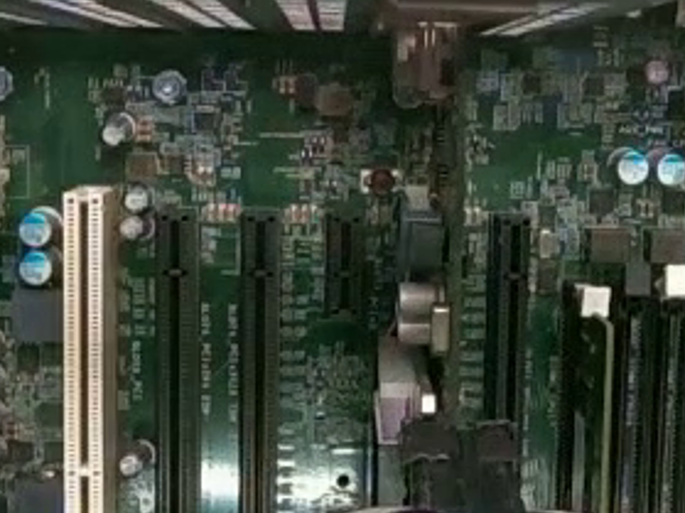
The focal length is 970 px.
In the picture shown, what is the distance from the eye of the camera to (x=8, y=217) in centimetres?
24.0

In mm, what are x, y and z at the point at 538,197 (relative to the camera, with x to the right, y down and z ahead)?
(49, -15, 240)

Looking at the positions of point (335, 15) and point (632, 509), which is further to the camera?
point (632, 509)

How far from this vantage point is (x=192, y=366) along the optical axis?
245 mm

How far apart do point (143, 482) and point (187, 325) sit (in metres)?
0.04

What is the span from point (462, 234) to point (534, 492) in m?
0.07

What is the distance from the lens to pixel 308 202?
0.787 feet

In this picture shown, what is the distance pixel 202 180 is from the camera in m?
0.24

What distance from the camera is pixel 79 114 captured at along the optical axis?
0.775ft

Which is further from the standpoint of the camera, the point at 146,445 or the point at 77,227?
the point at 146,445

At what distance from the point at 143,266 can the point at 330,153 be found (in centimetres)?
5.3

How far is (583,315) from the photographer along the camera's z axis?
8.93 inches

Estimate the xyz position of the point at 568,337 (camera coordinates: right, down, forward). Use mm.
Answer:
(57, 20, 243)

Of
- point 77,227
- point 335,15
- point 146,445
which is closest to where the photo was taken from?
point 335,15

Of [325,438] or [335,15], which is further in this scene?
[325,438]

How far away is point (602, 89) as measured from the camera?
0.771 ft

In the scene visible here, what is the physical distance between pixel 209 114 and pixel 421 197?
0.183ft

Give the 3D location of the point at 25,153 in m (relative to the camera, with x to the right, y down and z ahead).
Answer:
(-0.077, -0.025, 0.237)

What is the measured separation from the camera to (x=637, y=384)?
0.24 metres

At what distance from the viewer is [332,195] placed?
0.24 metres

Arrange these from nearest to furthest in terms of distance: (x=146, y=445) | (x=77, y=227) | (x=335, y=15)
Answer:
(x=335, y=15) → (x=77, y=227) → (x=146, y=445)

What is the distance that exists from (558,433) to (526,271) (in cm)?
4.4

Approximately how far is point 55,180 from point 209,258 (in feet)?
0.14
